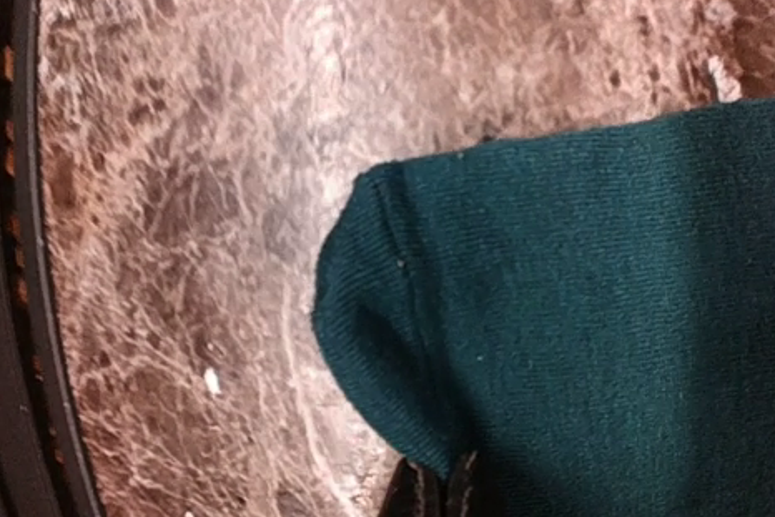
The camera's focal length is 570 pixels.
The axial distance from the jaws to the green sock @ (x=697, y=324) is 14 mm.
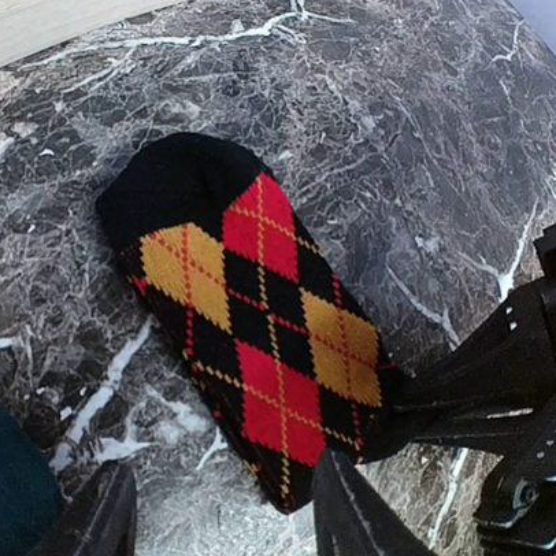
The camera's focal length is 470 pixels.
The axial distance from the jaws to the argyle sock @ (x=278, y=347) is 82 mm.
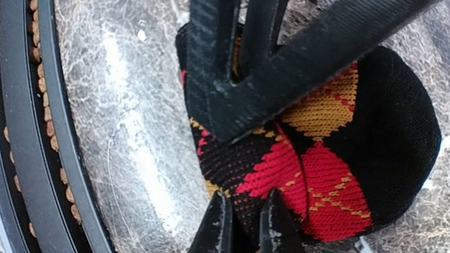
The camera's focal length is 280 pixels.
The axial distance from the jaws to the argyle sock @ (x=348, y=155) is 20 mm.
